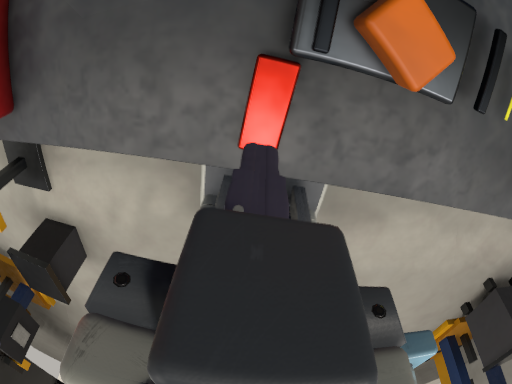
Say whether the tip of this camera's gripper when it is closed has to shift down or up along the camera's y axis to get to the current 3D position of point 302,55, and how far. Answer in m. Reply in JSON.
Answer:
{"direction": "up", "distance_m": 0.116}

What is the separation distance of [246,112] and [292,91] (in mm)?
58

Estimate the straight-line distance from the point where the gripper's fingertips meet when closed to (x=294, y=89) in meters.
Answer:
0.144

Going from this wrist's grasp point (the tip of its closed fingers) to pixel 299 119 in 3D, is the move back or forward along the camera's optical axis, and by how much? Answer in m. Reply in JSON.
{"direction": "forward", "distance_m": 0.135}

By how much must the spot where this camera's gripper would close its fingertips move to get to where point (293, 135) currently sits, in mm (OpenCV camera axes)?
(44, -47, 147)

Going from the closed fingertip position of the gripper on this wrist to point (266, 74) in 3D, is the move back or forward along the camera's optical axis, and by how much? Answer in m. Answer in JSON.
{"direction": "forward", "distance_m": 0.094}

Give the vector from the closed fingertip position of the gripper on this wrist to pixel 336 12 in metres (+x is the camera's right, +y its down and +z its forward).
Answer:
(0.074, -0.147, 0.028)

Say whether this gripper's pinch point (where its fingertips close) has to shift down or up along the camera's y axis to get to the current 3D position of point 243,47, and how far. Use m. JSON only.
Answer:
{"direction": "up", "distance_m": 0.138}

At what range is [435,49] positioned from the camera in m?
0.175

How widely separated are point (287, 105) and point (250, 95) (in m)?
0.043

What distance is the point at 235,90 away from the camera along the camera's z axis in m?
0.286

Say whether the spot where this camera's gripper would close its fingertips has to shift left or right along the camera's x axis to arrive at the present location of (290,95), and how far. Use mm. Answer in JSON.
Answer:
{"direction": "right", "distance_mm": 36}

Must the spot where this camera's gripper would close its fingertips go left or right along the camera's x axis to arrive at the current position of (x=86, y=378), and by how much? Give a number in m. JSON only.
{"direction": "left", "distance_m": 0.035}

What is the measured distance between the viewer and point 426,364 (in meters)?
3.454

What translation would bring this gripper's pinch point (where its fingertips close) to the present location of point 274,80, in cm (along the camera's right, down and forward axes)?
(1.8, -9.9, 9.7)

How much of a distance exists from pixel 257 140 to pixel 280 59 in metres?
0.100

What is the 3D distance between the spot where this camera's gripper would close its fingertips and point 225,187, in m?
0.852

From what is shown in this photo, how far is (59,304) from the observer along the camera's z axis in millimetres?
2566

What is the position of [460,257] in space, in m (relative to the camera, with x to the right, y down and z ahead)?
(1.757, 0.563, 1.673)

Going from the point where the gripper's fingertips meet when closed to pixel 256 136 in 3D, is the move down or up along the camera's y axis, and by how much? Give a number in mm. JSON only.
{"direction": "up", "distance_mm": 43}
